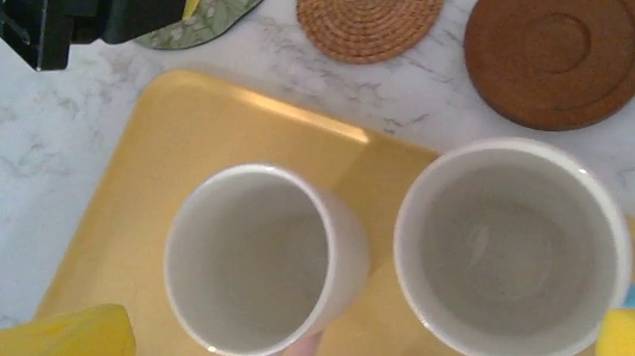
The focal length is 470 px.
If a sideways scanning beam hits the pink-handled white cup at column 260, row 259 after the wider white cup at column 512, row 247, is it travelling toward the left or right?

left

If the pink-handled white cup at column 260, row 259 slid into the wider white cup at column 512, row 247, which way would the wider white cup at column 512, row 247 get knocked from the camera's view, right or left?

right

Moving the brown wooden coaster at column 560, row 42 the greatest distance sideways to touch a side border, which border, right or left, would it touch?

left

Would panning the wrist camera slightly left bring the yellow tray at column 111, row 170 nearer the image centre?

yes

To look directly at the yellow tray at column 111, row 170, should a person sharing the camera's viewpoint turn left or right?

left

